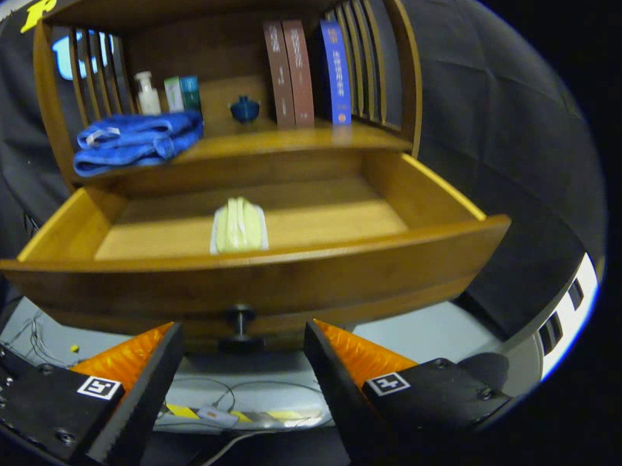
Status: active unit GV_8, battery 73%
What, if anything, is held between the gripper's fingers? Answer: The gripper isn't holding anything.
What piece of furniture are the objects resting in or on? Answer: A wooden cabinet with an open drawer
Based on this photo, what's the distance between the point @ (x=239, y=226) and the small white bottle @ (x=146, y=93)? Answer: distance from the point @ (x=239, y=226) to the small white bottle @ (x=146, y=93) is roughly 41.0 cm
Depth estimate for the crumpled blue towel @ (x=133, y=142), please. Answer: From where the picture was taken, the crumpled blue towel @ (x=133, y=142) is about 25.7 cm away.
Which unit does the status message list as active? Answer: The active unit is GV_8.
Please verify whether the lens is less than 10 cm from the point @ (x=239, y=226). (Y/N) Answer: N.
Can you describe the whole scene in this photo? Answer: A wide-angle view shows a wooden cabinet with an open drawer holding a single pale yellowish item. The shelf above carries blue fabric, a few small containers, a dark blue pot and some thick books. Two black gripper fingers with orange inner parts reach in from the bottom, and dark cloth hangs around the cabinet.
